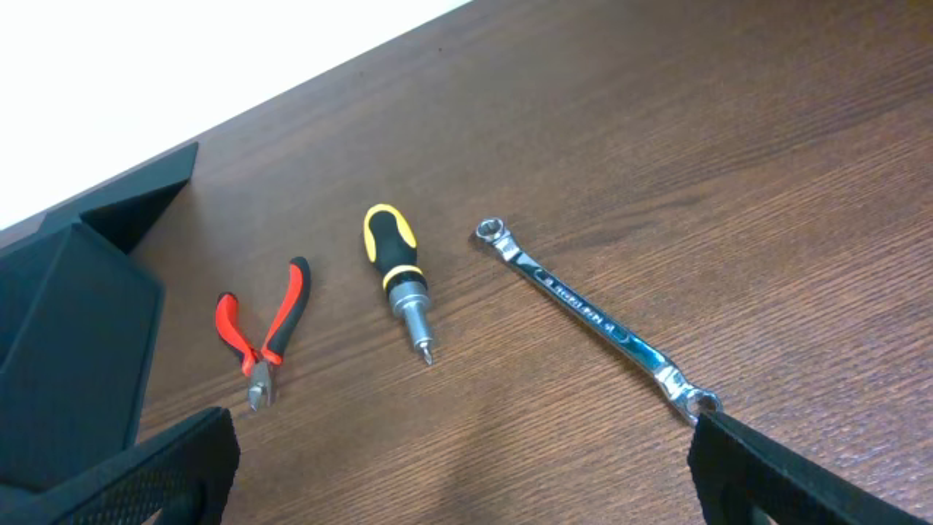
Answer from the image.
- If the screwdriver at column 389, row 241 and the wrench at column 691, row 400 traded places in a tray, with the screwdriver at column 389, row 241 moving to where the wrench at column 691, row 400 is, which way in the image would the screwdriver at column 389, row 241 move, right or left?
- right
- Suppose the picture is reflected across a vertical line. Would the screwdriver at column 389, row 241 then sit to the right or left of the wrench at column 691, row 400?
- right
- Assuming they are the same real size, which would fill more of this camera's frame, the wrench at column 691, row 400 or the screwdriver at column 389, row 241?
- the wrench
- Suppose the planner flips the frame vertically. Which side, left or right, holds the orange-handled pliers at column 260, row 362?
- left
